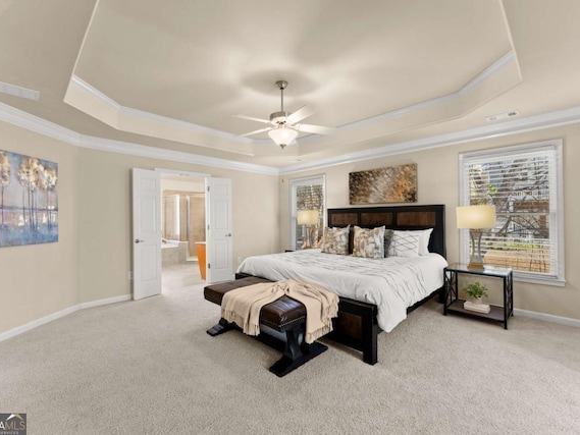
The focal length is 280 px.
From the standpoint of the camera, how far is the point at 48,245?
3449mm

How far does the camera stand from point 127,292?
4362 millimetres

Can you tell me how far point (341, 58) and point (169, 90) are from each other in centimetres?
195

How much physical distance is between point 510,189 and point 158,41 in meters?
4.33

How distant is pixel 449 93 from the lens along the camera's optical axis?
3364mm

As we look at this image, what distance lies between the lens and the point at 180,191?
878 centimetres

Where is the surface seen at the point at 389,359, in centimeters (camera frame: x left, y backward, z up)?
(-90, -250, -128)

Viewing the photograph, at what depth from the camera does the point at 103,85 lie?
3.00 meters

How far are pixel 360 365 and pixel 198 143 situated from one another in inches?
153

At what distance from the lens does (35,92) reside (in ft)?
8.60

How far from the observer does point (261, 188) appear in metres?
6.29

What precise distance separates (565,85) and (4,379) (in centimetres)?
549

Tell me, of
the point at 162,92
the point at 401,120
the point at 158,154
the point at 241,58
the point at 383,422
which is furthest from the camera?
the point at 158,154

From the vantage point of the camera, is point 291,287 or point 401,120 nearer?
point 291,287

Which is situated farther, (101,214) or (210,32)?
(101,214)

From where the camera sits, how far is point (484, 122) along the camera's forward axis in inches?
140

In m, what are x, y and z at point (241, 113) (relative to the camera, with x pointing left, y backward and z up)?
(0.69, -3.85, 1.46)

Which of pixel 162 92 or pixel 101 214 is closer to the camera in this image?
pixel 162 92

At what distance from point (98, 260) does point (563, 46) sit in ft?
18.3

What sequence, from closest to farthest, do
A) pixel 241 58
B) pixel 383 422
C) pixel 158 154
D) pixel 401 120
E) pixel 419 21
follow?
pixel 383 422
pixel 419 21
pixel 241 58
pixel 401 120
pixel 158 154

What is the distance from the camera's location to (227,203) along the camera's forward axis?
5578 millimetres

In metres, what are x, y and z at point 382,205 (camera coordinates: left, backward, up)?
(-1.60, -4.78, 0.21)

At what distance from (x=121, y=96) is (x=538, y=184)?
5214 mm
